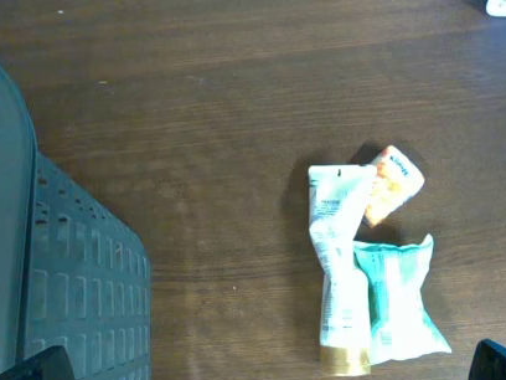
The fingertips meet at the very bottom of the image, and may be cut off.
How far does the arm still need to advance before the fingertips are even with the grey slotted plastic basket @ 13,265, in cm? 6.9 cm or so.
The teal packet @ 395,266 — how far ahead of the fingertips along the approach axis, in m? 0.256 m along the approach axis.
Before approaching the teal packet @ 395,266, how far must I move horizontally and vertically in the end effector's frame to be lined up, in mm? Move the gripper 115 mm to the right and 133 mm down.
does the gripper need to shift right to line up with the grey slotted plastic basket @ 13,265 No
